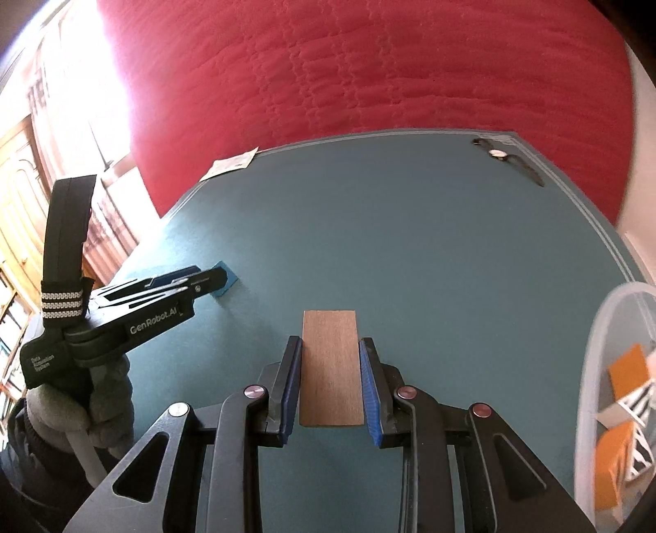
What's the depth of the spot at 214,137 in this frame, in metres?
0.590

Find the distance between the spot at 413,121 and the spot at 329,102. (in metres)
0.194

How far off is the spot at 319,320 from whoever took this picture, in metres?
0.124

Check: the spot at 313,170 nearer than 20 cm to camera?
nope

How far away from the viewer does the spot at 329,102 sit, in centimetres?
48.1

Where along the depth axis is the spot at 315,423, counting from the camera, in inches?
3.6

